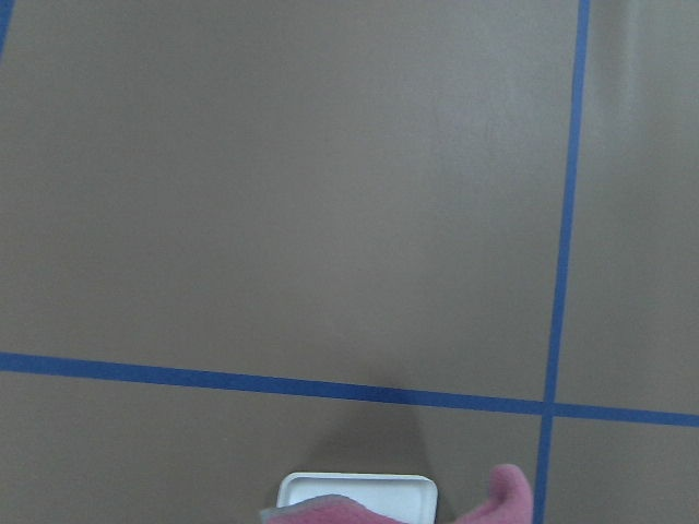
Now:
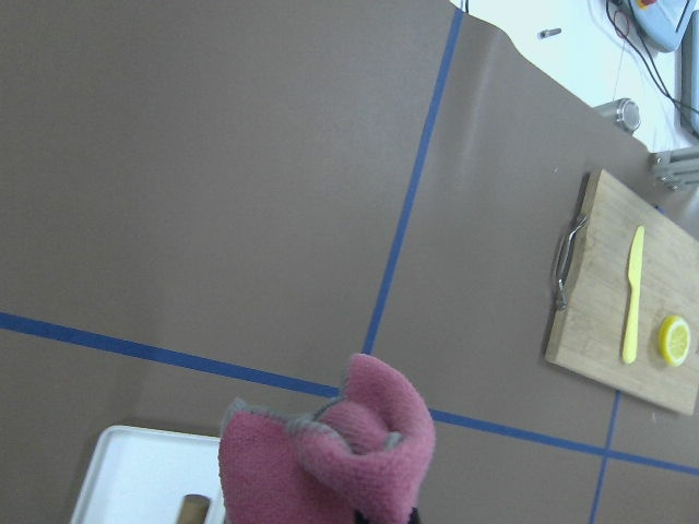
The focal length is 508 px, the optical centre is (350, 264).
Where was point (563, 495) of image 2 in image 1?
out of view
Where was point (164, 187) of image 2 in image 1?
[298, 203]
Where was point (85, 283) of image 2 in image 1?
[237, 321]
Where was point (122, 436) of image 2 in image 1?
[304, 483]
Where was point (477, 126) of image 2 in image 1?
[637, 60]
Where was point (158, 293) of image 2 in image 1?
[312, 320]
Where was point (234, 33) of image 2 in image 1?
[342, 18]
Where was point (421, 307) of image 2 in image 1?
[609, 290]
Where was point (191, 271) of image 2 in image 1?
[342, 290]
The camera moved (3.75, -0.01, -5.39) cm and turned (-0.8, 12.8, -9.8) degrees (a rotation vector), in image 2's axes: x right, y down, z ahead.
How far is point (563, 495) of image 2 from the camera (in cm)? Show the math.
In image 1: out of view, so can't triangulate
Depth by eye ≈ 60.8 cm
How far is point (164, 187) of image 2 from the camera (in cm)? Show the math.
In image 1: (298, 203)
Lens distortion: small
Corrected for the turn = (298, 203) rotated by (0.8, -12.8, 9.8) degrees = (192, 174)
Parallax in x = 192 − 164 = 28 px
Pixels from centre = 192 − 350 = -158 px
Depth = (focal length × move right − pixels from centre × move ahead) ÷ parallax = (508 × 3.75 − (-158) × (-5.39)) ÷ 28 = (1905 − 851.62) ÷ 28 = 1053.38 ÷ 28 = 37.6 cm
